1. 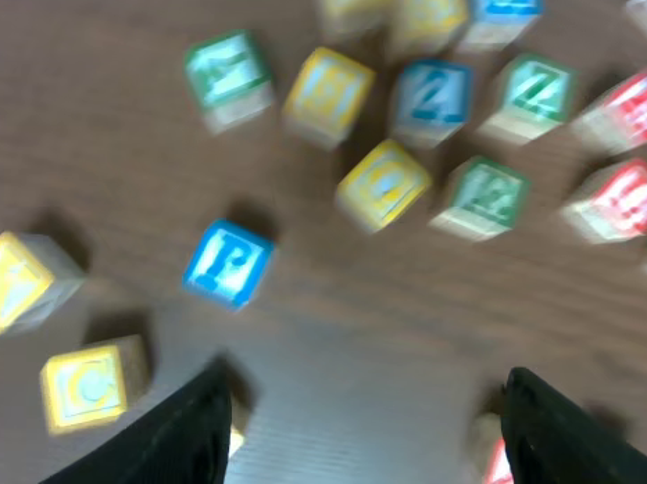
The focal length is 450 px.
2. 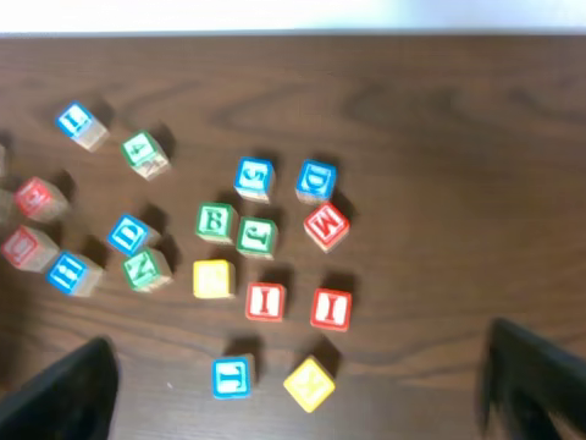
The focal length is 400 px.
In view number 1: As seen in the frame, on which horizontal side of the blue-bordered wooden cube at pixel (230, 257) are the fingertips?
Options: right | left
right
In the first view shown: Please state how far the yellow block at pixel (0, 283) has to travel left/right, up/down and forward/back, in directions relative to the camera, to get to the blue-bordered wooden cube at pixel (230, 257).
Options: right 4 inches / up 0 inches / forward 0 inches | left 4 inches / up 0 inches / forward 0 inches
right 4 inches / up 0 inches / forward 0 inches
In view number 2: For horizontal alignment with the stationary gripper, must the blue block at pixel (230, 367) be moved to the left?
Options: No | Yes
No
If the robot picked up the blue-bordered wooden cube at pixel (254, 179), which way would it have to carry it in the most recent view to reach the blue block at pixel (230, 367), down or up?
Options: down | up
down
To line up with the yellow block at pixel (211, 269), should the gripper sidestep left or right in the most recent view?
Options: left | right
left
